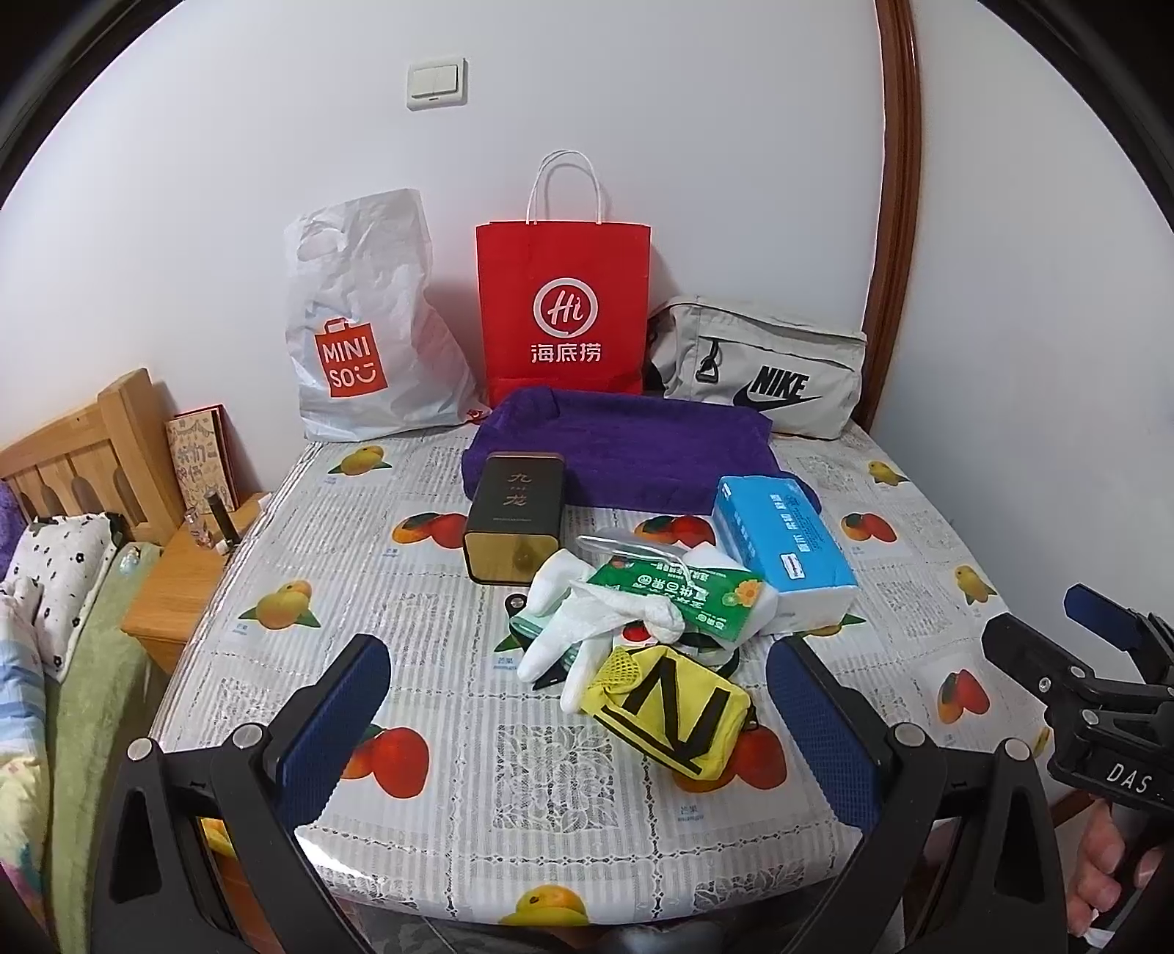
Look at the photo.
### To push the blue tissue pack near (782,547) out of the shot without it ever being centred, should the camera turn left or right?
Left.

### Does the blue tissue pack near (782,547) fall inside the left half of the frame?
No.

